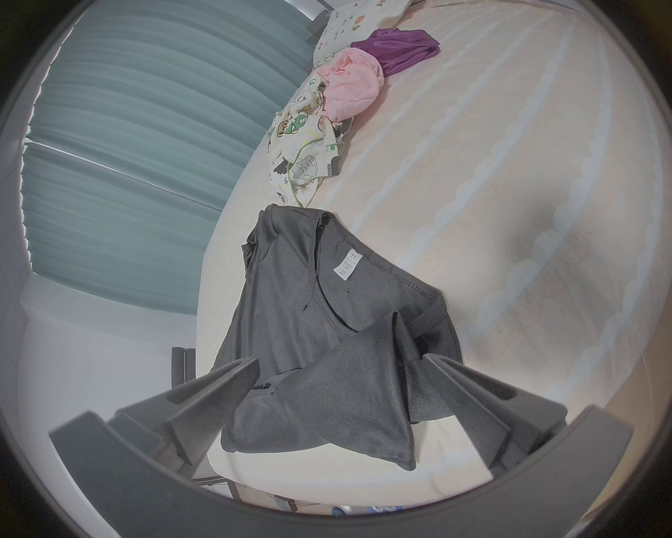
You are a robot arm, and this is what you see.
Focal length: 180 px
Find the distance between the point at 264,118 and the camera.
Estimated at 108.2 centimetres.
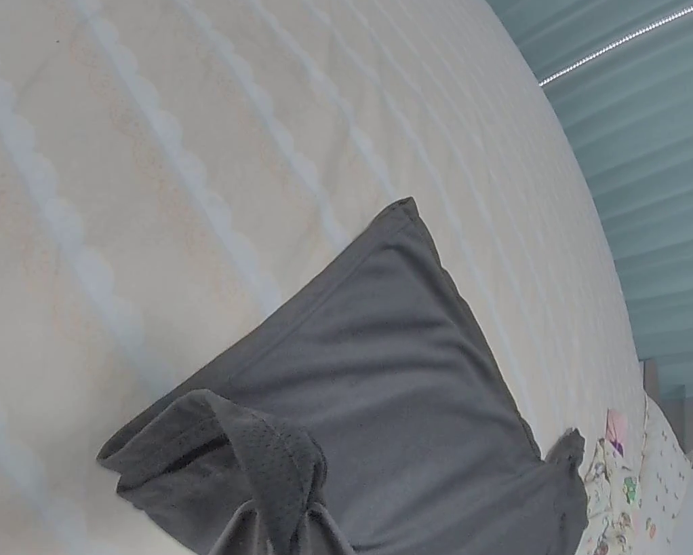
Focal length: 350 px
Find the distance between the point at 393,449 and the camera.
Estimated at 22.7 centimetres.
